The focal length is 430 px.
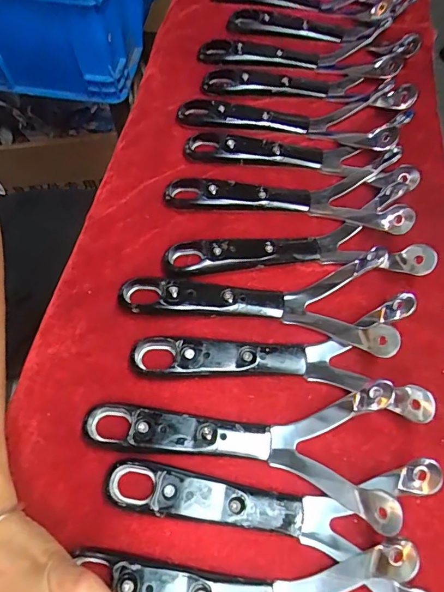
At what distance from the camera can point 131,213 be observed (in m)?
0.375

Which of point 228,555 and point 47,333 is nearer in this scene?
point 228,555

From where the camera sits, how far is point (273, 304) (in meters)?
0.335

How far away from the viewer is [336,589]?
0.817 ft

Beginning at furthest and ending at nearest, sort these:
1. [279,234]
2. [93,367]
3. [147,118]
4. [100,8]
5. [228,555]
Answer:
1. [100,8]
2. [147,118]
3. [279,234]
4. [93,367]
5. [228,555]

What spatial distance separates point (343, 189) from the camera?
381 mm

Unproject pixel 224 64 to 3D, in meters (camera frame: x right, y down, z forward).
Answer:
(0.003, -0.239, 0.448)

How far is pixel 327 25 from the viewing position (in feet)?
1.615

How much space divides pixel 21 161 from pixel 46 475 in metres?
0.655

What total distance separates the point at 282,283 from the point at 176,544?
0.195m

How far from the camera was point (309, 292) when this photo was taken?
1.106 feet

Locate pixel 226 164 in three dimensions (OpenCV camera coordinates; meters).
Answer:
(0.004, -0.119, 0.392)

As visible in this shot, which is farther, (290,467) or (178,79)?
(178,79)

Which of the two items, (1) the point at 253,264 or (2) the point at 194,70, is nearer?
(1) the point at 253,264

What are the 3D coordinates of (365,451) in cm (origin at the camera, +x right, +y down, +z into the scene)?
(9.6, 10.4, 29.1)

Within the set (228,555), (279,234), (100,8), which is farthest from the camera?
(100,8)

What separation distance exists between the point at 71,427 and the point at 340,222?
0.264m

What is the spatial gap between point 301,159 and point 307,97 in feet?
0.287

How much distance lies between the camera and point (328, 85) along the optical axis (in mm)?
444

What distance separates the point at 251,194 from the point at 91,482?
9.87 inches

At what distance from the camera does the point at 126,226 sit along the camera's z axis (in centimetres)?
36.9

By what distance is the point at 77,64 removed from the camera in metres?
0.539

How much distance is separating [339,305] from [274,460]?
0.125m
